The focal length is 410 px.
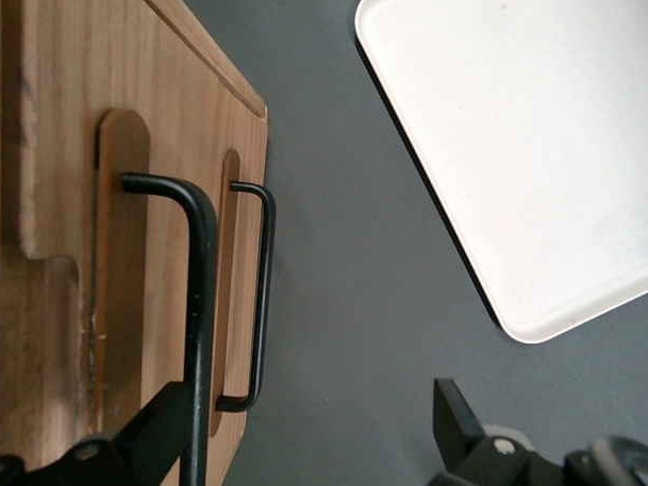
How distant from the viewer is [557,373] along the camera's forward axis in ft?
1.39

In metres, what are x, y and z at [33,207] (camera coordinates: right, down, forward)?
(-0.076, -0.009, 0.108)

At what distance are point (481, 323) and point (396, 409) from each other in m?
0.13

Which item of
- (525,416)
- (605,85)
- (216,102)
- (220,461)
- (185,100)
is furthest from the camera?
(525,416)

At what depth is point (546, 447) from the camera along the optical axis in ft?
1.43

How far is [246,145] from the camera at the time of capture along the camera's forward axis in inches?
12.91

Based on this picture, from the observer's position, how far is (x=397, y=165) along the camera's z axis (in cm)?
41.1

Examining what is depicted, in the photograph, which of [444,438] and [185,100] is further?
[185,100]

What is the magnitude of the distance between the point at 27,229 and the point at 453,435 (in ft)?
0.41

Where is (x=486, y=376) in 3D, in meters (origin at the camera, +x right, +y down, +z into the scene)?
(0.173, 0.143, 0.430)

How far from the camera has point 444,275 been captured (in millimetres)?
421

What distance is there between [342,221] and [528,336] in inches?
8.96

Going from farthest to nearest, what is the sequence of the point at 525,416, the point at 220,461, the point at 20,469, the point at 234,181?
the point at 525,416 → the point at 220,461 → the point at 234,181 → the point at 20,469

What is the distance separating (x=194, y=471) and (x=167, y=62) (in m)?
0.17

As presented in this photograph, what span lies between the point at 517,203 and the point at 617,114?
128 millimetres

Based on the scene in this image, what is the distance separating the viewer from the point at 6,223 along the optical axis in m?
0.11

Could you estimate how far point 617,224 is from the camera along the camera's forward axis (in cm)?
40.3

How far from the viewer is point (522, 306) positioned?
1.370 feet

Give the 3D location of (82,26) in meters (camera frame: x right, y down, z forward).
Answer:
(-0.071, -0.064, 0.122)

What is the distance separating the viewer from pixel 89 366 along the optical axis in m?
0.14

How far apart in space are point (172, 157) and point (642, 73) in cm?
44.1

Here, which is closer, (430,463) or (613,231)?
(613,231)

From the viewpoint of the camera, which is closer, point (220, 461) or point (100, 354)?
point (100, 354)
